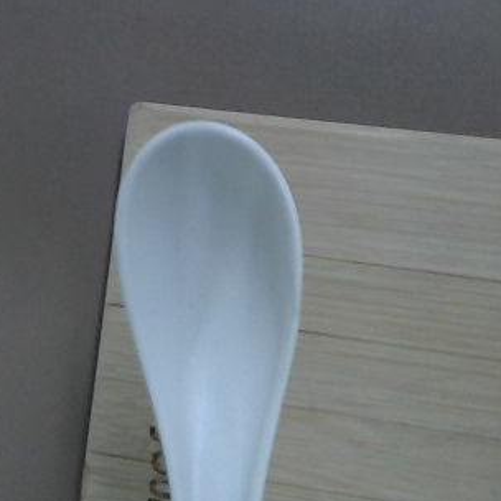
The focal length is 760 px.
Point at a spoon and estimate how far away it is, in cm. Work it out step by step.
Location: (206, 229)
Opposite edges: (135, 342), (294, 342)
Size in the image = 294 - 135 = 159 px
Physical size ~ 3.4 cm
Depth = focal length * physical size / size in the image = 760 * 3.4 / 159 = 16.3 cm
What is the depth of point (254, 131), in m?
0.236
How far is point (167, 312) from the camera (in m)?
0.165
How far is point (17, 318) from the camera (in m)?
0.255
